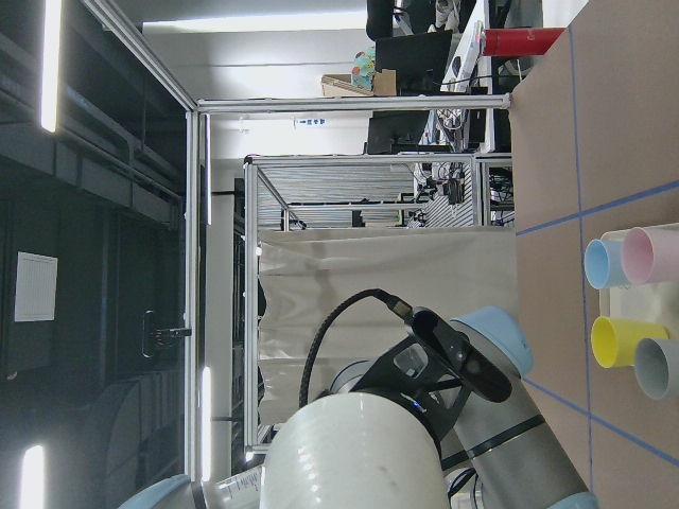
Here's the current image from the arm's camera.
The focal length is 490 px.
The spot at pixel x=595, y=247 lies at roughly 756 mm from the camera.
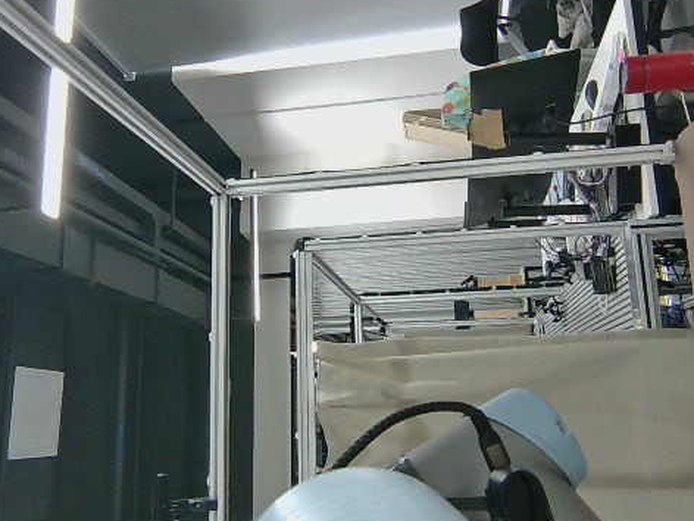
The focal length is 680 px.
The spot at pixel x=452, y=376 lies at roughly 1862 mm from the camera.
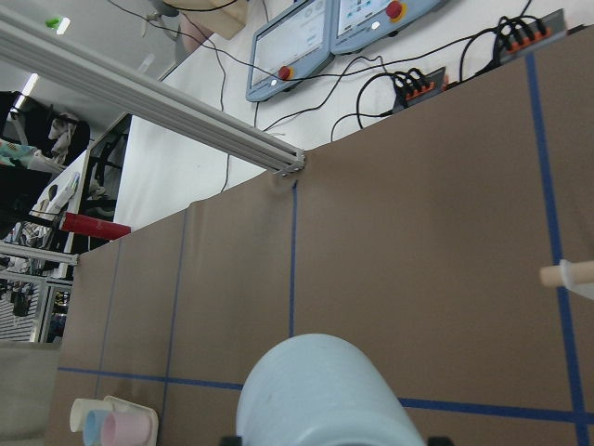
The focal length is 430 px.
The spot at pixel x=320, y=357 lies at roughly 149 mm from the camera.
